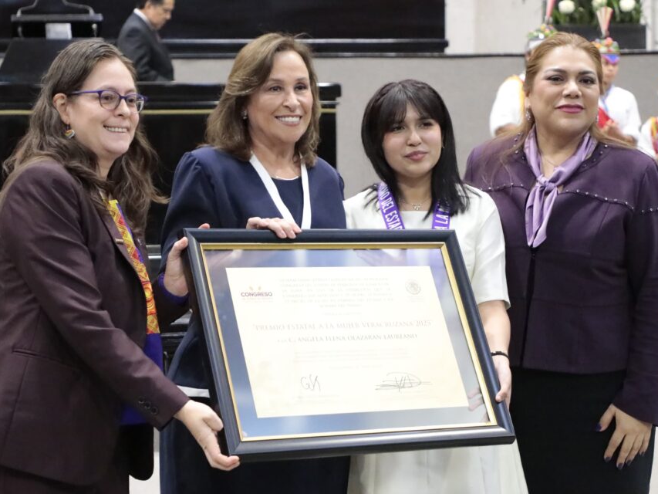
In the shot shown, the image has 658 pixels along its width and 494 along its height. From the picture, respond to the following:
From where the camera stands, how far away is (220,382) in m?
2.11

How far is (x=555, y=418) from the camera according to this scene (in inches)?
104

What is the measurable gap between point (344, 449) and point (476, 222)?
715 mm

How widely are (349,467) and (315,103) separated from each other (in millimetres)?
876

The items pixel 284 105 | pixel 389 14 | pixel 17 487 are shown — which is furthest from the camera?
pixel 389 14

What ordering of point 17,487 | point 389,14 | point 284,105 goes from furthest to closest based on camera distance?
1. point 389,14
2. point 284,105
3. point 17,487

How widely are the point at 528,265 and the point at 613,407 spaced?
0.40m

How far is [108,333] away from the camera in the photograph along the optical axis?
2.10m

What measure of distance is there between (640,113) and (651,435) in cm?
682

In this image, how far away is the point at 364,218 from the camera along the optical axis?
8.71 ft

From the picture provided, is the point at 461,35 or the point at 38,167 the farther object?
the point at 461,35

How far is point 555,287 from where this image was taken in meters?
2.61

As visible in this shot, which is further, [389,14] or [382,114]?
[389,14]

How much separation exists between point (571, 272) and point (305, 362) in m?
0.75

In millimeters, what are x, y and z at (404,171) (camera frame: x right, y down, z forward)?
(183, -182, 2609)

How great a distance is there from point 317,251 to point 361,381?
0.99 ft

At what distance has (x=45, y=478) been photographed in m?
2.12

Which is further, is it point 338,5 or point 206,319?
point 338,5

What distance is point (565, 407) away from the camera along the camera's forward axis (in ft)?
8.66

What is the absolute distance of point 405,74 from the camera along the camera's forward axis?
29.8 feet

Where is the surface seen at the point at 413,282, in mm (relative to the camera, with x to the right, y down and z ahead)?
(190, 79, 2422)

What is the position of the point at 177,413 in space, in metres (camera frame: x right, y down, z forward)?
(-0.30, 0.33, 2.13)

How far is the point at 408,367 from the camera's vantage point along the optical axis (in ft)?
7.61
